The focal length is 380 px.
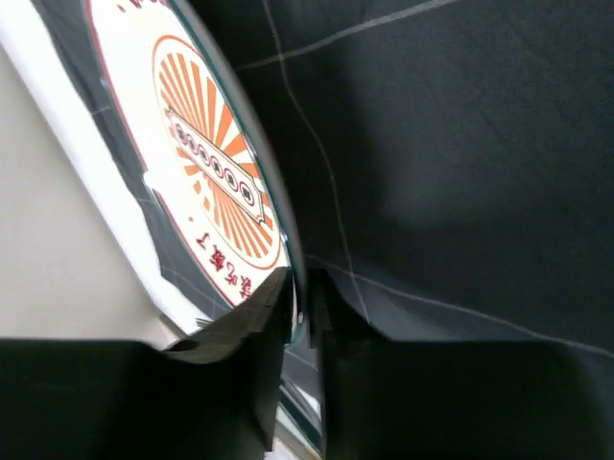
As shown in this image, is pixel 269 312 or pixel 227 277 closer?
pixel 269 312

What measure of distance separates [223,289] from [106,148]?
0.247 metres

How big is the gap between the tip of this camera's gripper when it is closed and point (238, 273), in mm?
101

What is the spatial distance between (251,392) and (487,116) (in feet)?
0.256

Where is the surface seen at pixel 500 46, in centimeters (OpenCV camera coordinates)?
(3.8, -3.7, 7.6)

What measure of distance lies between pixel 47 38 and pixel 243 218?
30.8cm

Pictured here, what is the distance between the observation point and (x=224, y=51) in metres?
0.146

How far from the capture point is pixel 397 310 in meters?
0.148

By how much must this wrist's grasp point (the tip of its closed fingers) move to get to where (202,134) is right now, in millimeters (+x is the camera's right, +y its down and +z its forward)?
(-51, -66, 41)

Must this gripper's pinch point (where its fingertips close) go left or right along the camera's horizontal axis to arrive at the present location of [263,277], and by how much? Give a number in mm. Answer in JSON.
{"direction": "left", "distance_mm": 24}

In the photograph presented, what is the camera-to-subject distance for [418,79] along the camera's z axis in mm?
93

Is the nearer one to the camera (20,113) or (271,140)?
(271,140)

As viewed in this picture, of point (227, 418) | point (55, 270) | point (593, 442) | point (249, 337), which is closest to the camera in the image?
point (593, 442)

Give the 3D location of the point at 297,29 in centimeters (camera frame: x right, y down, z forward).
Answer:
(-0.5, -5.9, 11.2)

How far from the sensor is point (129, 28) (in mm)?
181

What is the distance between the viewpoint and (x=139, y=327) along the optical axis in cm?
80.4

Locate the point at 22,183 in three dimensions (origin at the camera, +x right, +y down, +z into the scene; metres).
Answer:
(-0.498, -0.074, 0.632)

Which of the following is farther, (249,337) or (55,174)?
(55,174)

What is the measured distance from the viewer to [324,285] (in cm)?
12.1

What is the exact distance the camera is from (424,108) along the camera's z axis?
0.315 feet

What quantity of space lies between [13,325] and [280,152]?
75.3 cm

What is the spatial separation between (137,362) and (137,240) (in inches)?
21.89

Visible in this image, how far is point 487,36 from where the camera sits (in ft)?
0.252

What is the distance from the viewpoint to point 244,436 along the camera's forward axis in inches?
2.74

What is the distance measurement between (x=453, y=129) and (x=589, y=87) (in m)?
0.030

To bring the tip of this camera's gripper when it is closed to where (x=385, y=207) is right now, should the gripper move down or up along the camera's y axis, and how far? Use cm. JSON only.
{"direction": "up", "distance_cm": 2.6}

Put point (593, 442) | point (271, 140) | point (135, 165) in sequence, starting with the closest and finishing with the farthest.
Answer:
1. point (593, 442)
2. point (271, 140)
3. point (135, 165)
